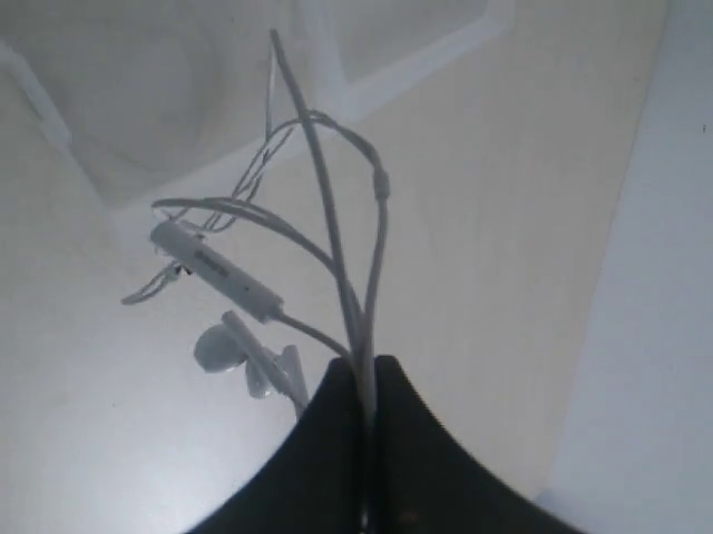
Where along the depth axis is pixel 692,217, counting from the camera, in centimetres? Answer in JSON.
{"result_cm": 38.4}
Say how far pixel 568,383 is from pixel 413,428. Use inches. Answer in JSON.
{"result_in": 21.0}
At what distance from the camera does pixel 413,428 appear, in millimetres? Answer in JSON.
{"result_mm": 86}
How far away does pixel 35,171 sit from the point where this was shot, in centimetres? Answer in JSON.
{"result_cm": 16.7}
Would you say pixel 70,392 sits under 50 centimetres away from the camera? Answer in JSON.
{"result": true}
